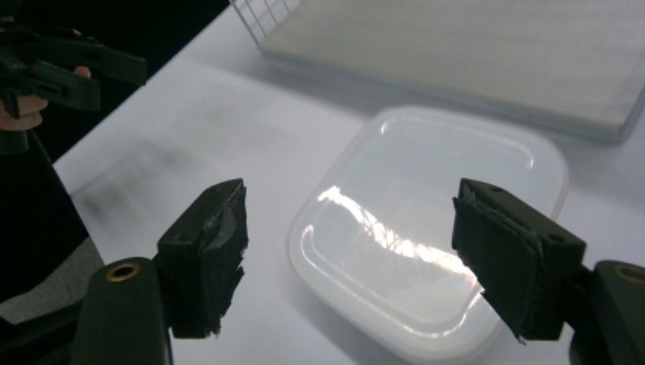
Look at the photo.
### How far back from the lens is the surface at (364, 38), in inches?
Around 14.0 inches.

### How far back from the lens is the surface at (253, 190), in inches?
Around 12.5 inches.

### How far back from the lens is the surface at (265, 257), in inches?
Around 10.6 inches.

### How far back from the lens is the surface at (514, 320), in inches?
Around 2.9 inches.

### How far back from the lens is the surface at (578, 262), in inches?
Around 2.6 inches.

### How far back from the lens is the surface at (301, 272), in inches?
Around 6.9 inches.

